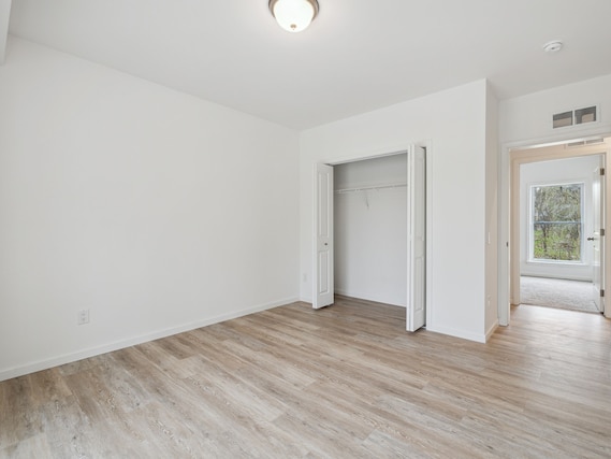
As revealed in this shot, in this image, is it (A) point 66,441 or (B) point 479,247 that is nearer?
(A) point 66,441

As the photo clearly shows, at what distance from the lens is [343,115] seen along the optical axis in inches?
168

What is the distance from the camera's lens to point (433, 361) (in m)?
2.72

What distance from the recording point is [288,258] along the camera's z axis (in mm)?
4830

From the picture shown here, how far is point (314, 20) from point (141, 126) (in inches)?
80.4

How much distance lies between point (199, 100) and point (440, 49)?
263 cm

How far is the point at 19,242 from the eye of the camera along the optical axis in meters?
2.62

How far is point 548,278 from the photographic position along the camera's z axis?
681 centimetres

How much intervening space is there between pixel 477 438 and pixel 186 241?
3.16 meters

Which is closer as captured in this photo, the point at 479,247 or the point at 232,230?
the point at 479,247

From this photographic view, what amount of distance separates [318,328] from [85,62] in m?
3.47

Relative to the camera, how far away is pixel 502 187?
3.66 m

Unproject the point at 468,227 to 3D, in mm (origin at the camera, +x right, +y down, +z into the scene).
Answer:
(1717, -23, 3228)

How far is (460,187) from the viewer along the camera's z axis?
3287mm

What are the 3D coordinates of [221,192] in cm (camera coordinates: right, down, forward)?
(-103, -45, 396)

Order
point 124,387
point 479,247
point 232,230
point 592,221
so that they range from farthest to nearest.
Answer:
1. point 592,221
2. point 232,230
3. point 479,247
4. point 124,387

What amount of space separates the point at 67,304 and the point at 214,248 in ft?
4.87

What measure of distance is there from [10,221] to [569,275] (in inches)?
363

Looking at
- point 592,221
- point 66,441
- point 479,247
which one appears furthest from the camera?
point 592,221

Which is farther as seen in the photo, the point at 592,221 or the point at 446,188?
the point at 592,221

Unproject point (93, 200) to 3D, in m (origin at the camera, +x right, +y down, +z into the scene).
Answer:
(-1.93, -0.27, 2.98)

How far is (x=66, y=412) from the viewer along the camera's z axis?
6.96 feet

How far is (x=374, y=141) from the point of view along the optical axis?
13.3 feet
